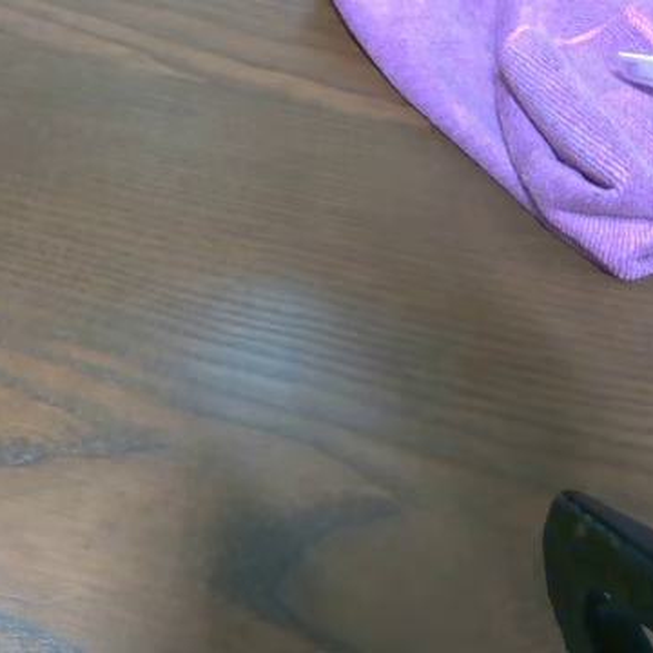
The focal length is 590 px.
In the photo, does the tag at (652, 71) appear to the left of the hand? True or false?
false
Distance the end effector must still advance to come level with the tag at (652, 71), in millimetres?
About 218 millimetres, forward only.
